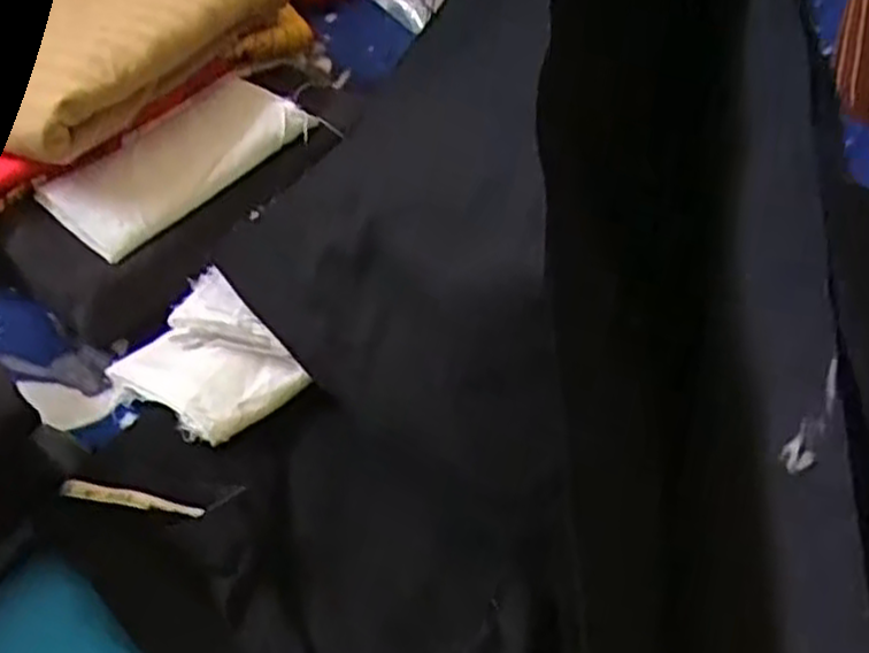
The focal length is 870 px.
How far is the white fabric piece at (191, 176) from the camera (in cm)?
64.4
